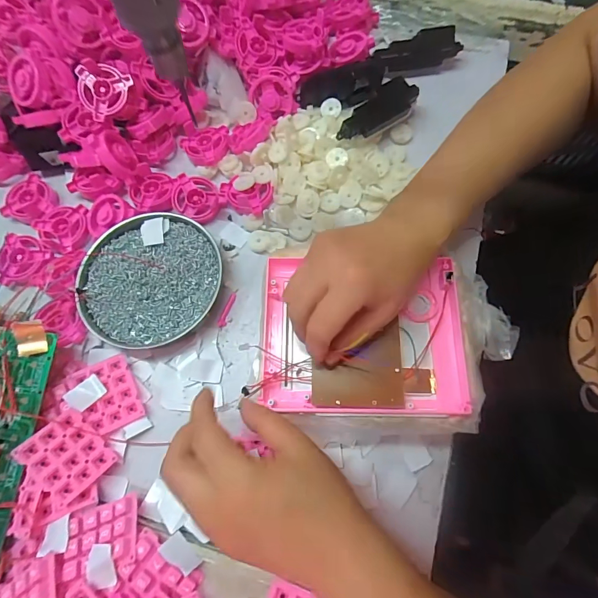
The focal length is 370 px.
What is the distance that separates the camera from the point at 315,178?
0.390m

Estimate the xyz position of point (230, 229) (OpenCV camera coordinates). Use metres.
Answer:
(-0.072, -0.072, 0.390)

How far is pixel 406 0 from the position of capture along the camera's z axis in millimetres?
465

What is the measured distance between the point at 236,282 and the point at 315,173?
14.1 cm

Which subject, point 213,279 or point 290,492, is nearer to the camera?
point 290,492

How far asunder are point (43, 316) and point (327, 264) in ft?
0.921

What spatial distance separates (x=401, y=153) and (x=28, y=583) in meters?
0.488

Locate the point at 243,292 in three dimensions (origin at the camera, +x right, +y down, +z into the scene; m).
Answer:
(-0.055, -0.007, 0.371)

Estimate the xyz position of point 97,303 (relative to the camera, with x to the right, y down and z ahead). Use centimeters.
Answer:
(-19.1, 0.4, 35.3)

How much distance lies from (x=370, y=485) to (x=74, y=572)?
23.0cm

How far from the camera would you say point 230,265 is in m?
0.379

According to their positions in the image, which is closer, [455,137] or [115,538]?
[115,538]

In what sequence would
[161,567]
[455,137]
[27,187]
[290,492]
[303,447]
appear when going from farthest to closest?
[27,187]
[455,137]
[161,567]
[303,447]
[290,492]

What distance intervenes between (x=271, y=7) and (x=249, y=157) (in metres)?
0.180

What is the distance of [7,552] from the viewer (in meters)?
0.284

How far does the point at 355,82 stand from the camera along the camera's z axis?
16.03 inches

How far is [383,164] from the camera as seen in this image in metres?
0.397

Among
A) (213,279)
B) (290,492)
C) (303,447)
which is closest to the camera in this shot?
(290,492)

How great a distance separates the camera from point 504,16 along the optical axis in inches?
17.74

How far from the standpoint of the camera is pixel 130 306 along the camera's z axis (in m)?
0.358

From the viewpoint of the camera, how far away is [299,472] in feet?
0.714

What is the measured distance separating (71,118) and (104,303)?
0.667 feet

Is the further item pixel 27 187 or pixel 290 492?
pixel 27 187
